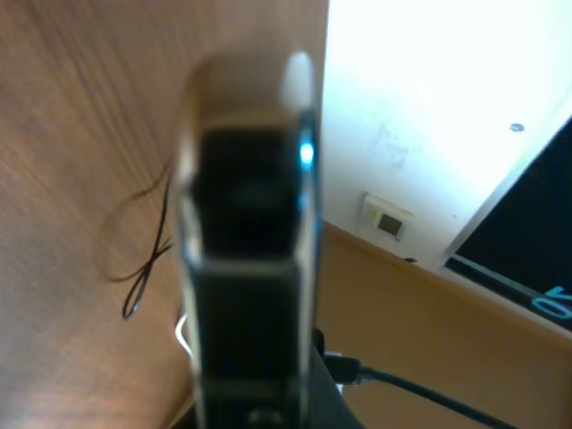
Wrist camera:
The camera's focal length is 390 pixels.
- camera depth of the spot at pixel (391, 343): 914 millimeters.
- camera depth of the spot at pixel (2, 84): 246 millimeters.
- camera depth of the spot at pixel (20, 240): 311 millimeters.
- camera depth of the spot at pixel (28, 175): 291 millimeters.
